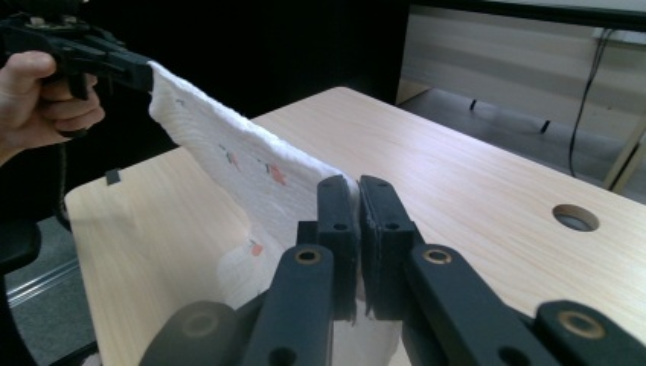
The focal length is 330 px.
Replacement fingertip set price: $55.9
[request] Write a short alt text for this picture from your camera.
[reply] Two black grippers hold a white printed cloth above a light wooden table.
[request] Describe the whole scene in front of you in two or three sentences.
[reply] A white cloth with small reddish prints is stretched between my black gripper and another black gripper-like device held by a hand at the upper left. Below it is a light wood-grain table with a round hole on the right side. Behind the table are a dark area, a pale panel and a grey floor with a cable hanging down.
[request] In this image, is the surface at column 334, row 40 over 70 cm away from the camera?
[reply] yes
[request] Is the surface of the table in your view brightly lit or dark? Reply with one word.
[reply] Bright
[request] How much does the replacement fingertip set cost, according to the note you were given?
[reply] $55.9
